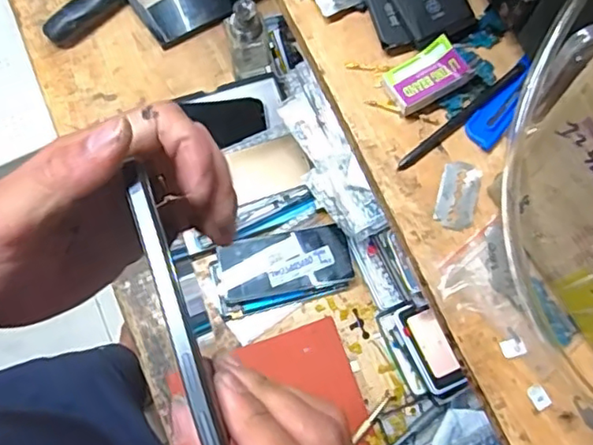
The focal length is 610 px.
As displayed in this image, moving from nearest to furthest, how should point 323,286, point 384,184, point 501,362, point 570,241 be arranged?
point 570,241 → point 501,362 → point 384,184 → point 323,286

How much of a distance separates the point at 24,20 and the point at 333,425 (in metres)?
0.822

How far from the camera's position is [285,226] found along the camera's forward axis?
2.455 ft

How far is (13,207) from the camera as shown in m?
0.233

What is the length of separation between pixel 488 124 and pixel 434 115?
0.106ft

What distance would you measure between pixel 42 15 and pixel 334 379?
0.638 metres

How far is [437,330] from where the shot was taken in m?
0.672

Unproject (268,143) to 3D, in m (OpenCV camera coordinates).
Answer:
(-0.035, -0.099, 0.767)

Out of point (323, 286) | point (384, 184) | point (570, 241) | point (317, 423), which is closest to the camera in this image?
point (317, 423)

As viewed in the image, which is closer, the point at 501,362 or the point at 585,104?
the point at 585,104

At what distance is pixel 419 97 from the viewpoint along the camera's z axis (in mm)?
364

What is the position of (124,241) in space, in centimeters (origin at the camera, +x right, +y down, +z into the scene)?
(-8.3, 0.9, 29.7)

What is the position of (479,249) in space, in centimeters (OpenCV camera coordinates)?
(10.4, 1.5, 34.5)

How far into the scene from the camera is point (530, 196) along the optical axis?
1.014 feet

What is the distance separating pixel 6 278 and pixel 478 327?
9.27 inches

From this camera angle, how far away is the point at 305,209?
75.1 centimetres

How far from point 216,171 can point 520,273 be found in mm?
181

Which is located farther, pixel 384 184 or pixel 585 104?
pixel 384 184

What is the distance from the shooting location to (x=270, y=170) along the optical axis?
0.757 metres

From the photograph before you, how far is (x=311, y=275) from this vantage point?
71.7 cm

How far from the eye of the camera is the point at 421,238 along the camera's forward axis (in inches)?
13.76

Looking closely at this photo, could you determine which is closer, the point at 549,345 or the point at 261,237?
the point at 549,345

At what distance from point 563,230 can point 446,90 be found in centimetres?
11.7
